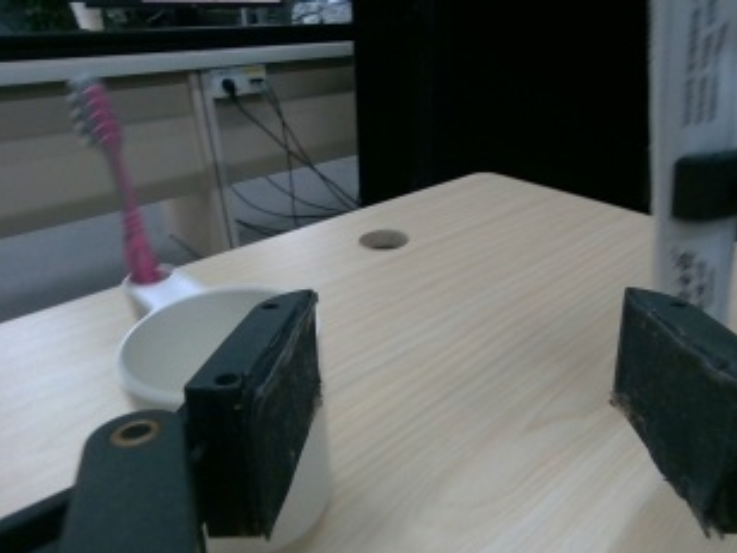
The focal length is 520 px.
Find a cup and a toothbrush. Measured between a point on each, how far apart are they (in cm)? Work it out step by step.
Cup: at (190, 314), depth ≈ 22.7 cm
Toothbrush: at (94, 120), depth ≈ 20.2 cm
Difference in the image plane ≈ 8.2 cm
Depth difference = 22.7 - 20.2 = 2.5 cm
Total distance = √(difference in the image plane² + depth difference²) = √(8.2² + 2.5²) = 8.6 cm
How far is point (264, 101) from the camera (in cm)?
160.0
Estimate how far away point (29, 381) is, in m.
0.328
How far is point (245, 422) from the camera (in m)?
0.064
